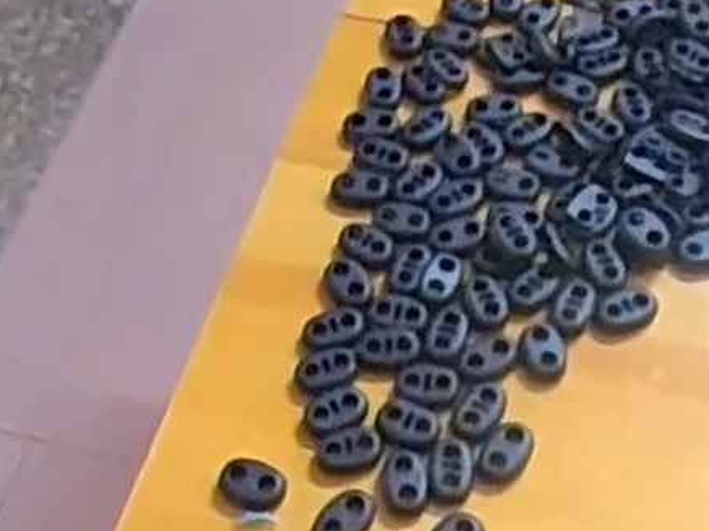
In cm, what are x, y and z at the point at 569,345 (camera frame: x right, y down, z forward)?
(7.3, 2.7, 42.4)

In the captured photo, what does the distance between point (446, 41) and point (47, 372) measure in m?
0.605

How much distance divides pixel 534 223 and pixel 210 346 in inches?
4.84

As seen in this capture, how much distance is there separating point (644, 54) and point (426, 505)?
20.9 cm

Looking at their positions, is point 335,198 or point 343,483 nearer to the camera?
point 343,483

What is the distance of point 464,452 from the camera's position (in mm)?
404

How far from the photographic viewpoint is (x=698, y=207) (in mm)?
447

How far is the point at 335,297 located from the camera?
44.2cm

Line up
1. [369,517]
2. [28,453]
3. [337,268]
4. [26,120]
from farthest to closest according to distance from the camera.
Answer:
[26,120]
[28,453]
[337,268]
[369,517]

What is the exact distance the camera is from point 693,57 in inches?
19.13

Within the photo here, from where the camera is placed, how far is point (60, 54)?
1.240 metres

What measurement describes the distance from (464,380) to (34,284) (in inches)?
28.07

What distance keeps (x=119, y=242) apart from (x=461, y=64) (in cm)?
61.8

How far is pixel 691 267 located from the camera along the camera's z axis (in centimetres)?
43.9

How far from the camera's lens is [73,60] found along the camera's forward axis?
48.61 inches

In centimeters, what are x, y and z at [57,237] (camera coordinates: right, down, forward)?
(-24.9, -2.3, 108.5)

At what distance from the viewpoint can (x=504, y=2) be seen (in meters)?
0.517

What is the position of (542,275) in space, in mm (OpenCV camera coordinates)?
(66, 3, 440)

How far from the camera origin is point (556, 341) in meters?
0.425

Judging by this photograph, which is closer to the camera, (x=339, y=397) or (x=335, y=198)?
(x=339, y=397)

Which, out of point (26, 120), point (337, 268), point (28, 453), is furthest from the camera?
point (26, 120)

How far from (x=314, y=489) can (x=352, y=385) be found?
0.126ft

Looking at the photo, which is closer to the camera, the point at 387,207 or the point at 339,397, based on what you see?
the point at 339,397
